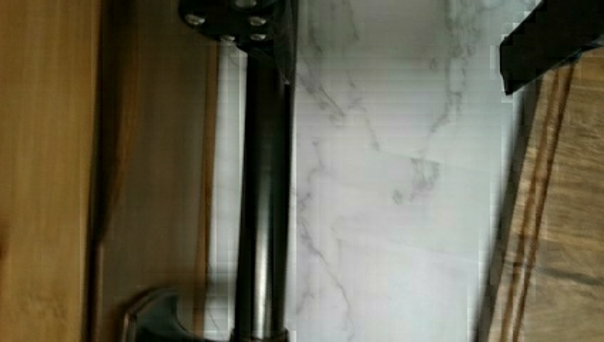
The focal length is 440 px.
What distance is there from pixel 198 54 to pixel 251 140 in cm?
8.2

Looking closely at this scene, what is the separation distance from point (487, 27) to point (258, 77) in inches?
5.88

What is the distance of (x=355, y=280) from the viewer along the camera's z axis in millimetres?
256

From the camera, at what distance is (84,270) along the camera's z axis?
143mm

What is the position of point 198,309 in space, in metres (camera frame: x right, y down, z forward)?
(-0.062, 0.082, 0.251)

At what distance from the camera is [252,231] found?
0.596 feet

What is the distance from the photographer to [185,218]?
227 mm

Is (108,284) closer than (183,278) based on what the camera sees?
Yes

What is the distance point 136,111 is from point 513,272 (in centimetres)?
20.1

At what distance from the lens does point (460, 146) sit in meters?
0.253

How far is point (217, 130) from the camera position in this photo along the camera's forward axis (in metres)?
0.268

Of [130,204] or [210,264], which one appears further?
[210,264]

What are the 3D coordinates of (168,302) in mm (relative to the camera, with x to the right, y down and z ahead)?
(-62, 61, 197)

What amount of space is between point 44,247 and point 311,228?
14.6 centimetres

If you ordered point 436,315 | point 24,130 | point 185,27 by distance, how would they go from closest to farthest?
point 24,130 < point 185,27 < point 436,315

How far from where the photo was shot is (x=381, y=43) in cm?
26.2

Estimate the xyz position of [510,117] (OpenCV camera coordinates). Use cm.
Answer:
(11.5, -2.8, 25.0)

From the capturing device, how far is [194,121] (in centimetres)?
23.5

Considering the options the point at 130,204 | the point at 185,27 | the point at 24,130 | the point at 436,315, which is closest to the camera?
the point at 24,130

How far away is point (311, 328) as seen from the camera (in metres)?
0.257

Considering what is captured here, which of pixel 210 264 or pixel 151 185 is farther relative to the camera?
pixel 210 264

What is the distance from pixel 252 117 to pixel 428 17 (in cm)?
13.8

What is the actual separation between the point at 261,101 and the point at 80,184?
0.245 feet
